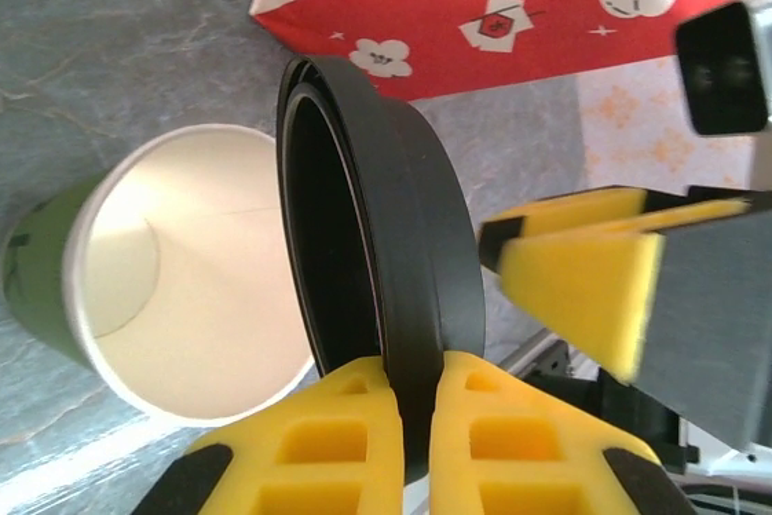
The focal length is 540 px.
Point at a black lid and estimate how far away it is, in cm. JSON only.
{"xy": [376, 215], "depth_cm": 7.8}
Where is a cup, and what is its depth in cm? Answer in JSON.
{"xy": [149, 273], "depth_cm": 24.5}
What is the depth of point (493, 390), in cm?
7.8
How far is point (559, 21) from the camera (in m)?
0.26
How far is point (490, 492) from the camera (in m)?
0.06
